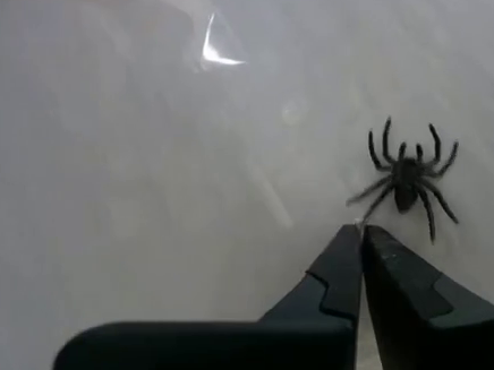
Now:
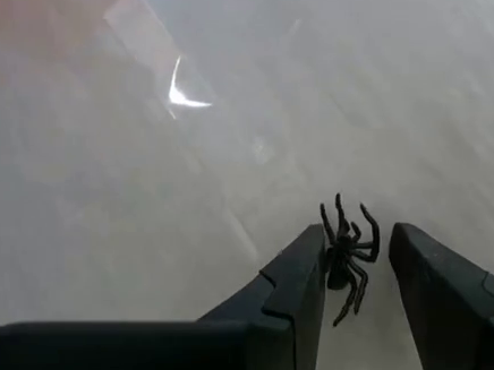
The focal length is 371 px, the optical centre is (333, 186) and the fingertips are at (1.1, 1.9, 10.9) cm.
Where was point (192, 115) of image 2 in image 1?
[224, 76]
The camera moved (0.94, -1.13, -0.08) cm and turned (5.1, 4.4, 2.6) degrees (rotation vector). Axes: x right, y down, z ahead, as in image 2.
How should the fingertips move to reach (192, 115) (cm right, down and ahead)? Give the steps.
Match in image 1: (224, 76)
Lens distortion: small
Without the rotation = (224, 76) rotated by (-5.1, -4.4, -2.6) degrees = (191, 114)
Parallax in x = 191 − 192 = -1 px, too small to triangulate
Depth by eye ≈ 12.6 cm
Right of the camera = (x − centre x) × depth / focal length = (192 − 333) × 12.6 / 371 = -4.8 cm
Down from the camera = (y − centre y) × depth / focal length = (115 − 186) × 12.6 / 371 = -2.4 cm
Offset = (right, down, depth) − fingertips = (-4.8, -2.4, 12.6) − (1.1, 1.9, 10.9) = (-5.9, -4.3, 1.7) cm
Between the fingers? no
